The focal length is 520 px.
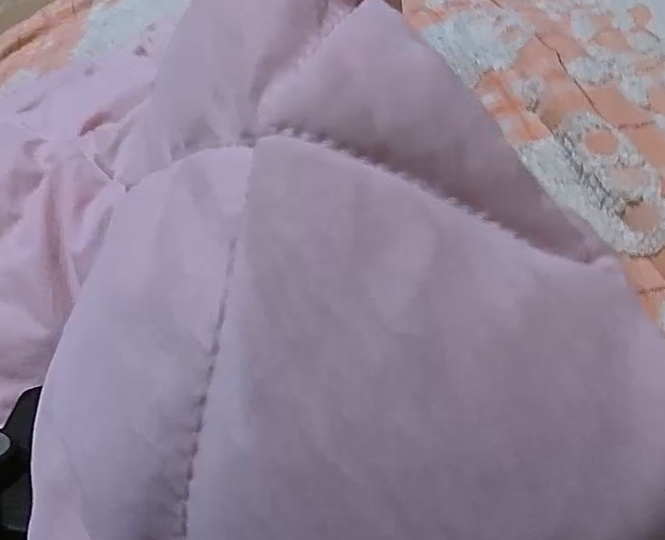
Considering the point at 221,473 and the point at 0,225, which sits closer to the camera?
the point at 221,473

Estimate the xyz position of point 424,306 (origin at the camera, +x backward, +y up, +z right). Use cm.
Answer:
(-6.3, -0.4, 1.1)

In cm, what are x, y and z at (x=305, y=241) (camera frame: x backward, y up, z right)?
(-6.6, 0.4, -0.3)

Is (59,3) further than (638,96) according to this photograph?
Yes

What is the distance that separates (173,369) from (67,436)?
0.02 m

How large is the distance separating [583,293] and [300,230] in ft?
0.13

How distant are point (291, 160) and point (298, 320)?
2.3 cm

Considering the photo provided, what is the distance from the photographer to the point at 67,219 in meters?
0.13

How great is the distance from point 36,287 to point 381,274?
0.315ft

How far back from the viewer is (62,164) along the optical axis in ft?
0.46

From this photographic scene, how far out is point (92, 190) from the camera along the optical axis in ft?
0.44

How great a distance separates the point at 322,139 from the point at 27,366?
9.0cm

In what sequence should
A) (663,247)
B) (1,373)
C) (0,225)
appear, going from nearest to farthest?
(1,373), (0,225), (663,247)

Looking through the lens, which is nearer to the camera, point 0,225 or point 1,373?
point 1,373

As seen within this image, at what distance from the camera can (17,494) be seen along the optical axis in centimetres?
6.2

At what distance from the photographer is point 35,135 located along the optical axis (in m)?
0.15

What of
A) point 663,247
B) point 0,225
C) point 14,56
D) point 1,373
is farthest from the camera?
point 14,56

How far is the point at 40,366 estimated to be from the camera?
10.9 cm

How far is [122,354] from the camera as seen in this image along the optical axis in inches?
2.60

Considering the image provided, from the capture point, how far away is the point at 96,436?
0.06 meters

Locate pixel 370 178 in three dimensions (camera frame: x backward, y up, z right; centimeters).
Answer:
(-7.1, 1.2, 0.5)

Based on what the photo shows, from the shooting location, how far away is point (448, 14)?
0.30 m

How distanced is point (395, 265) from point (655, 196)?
17.6cm
